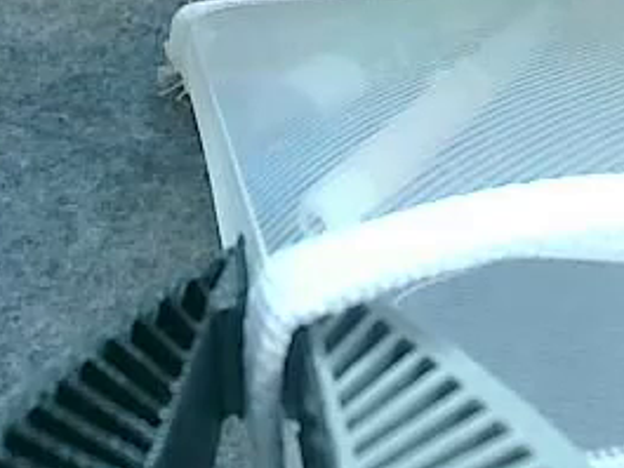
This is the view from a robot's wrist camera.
<question>distance from camera to the surface at (177, 121)? Answer in mm. Digits only.</question>
<answer>303</answer>
<question>Depth reading at the surface at (166, 8)? Answer in mm. Digits only.</question>
<answer>317</answer>
<question>Can you tell how far the surface at (168, 440) is from the camera? Answer in mm. Digits only.</question>
<answer>104</answer>
<question>What's the camera's distance to the surface at (114, 158)? Answer in mm. Digits only.</question>
<answer>298</answer>
<question>Given the surface at (24, 83) and the surface at (191, 292), return the one farther from the camera.</question>
<answer>surface at (24, 83)</answer>
<question>From where this photo was taken, how far away is the surface at (443, 466)? Answer in mm. Digits only.</question>
<answer>96</answer>
